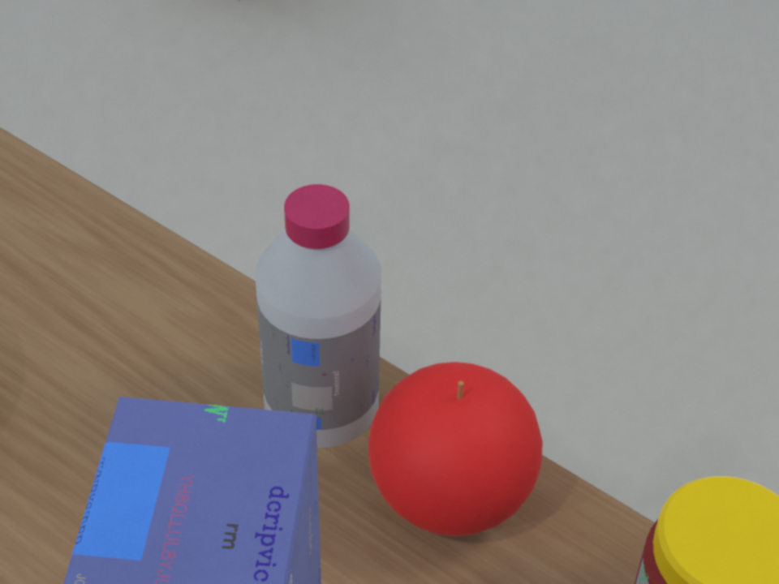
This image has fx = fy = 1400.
(1) Which is nearer to us in this shot, the bottle seen at x=320, y=317 or point x=174, y=170?
Solution: The bottle seen at x=320, y=317.
(2) What's the camera depth reading for point x=386, y=352?
Solution: 184.5 cm.
(3) I'd like the distance from the camera to point x=338, y=236.
Solution: 64.0 cm.
(4) Okay, point x=748, y=42 versus point x=152, y=478: which one's closer to the camera?
Solution: Point x=152, y=478.
